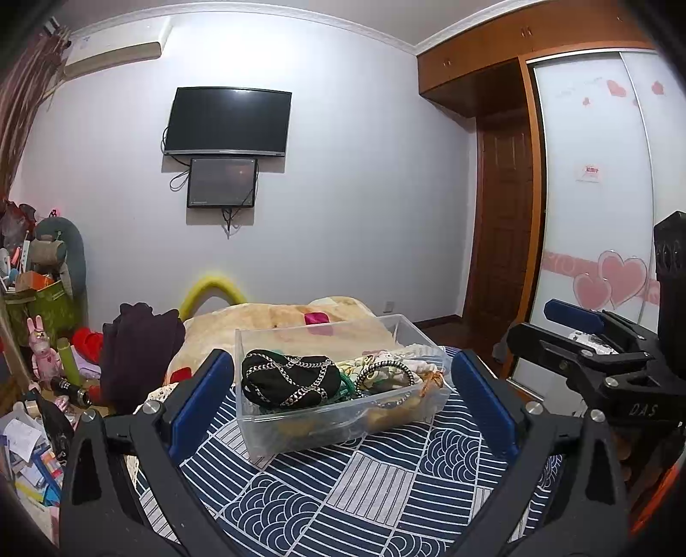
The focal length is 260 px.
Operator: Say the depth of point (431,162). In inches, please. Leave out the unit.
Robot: 75
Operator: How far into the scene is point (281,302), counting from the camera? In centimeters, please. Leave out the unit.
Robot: 166
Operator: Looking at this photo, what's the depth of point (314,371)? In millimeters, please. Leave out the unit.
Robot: 260
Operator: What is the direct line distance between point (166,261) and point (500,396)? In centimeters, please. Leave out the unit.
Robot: 163
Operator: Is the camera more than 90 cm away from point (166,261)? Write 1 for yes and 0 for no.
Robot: 1
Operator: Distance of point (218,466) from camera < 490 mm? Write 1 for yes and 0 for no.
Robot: 1
